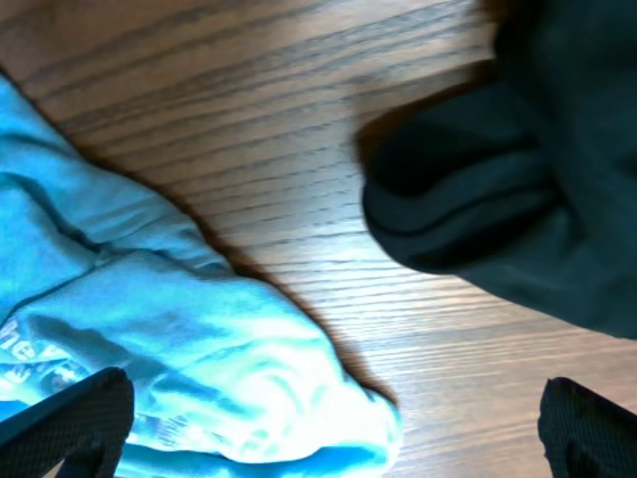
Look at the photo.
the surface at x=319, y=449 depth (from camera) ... 25.3 centimetres
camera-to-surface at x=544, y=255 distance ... 14.8 centimetres
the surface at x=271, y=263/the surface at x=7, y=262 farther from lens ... The surface at x=271, y=263
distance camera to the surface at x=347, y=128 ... 14.6 centimetres
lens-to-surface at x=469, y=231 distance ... 14.6 centimetres
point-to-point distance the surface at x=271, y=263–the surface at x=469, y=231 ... 8.0 centimetres
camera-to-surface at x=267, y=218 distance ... 16.7 centimetres
